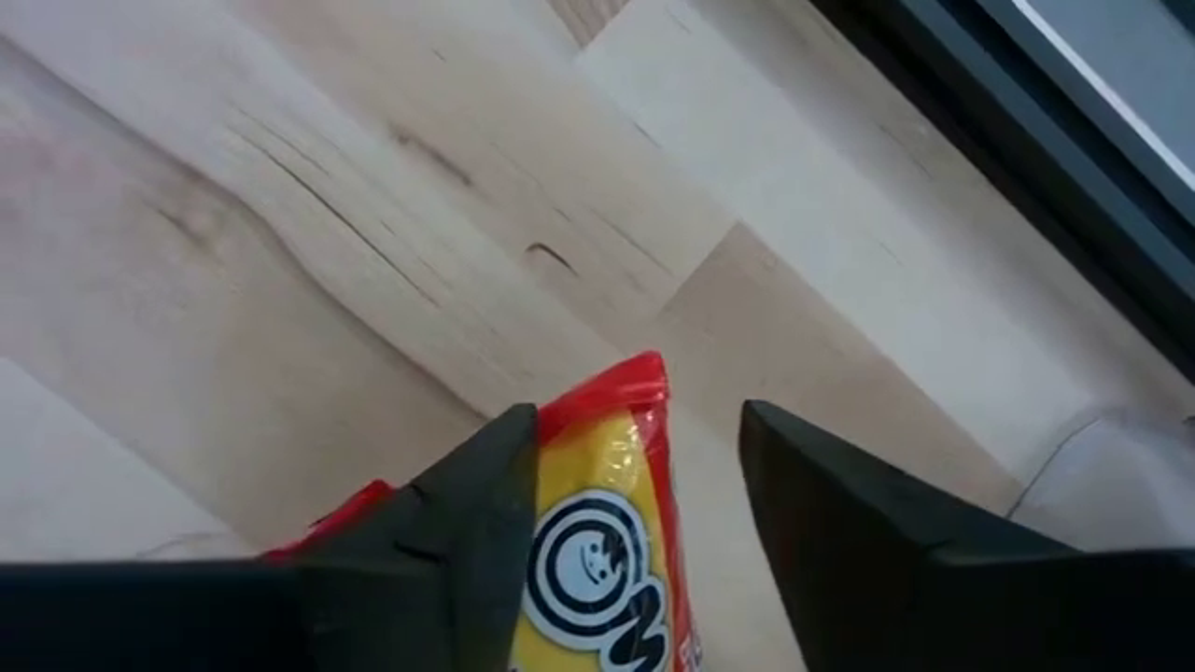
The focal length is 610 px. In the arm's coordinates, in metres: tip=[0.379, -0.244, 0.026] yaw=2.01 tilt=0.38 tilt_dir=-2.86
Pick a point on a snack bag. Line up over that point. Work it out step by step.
Snack bag: at (604, 618)
Where the gripper would land: (652, 437)
Gap right in the picture ≈ -0.010 m
Gap up in the picture ≈ -0.026 m
Picture right, in the arm's axes = (cos(yaw), sin(yaw)) = (cos(2.01), sin(2.01)) = (-0.425, 0.905)
Picture up, in the arm's axes = (-sin(yaw), cos(yaw)) = (-0.905, -0.425)
Move = gap right · picture right + gap up · picture up = -0.010 · (-0.425, 0.905) + (-0.026) · (-0.905, -0.425) = (0.028, 0.002) m
New position = tip + move = (0.379, -0.244) + (0.028, 0.002) = (0.407, -0.242) m
Length of the move = √(0.028² + 0.002²) = 0.028 m
Lined up before moving (within 0.02 m)? 0.028 ≥ 0.02, so no
